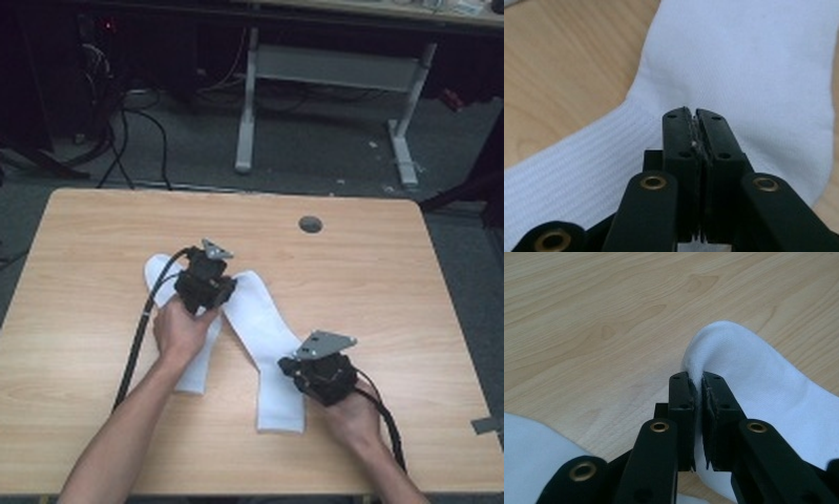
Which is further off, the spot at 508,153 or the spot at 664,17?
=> the spot at 664,17
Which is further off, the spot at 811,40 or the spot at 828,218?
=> the spot at 811,40
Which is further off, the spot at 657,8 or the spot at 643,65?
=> the spot at 657,8
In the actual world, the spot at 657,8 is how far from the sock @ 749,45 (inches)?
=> roughly 2.3 inches
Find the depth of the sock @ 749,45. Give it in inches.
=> roughly 5.6 inches
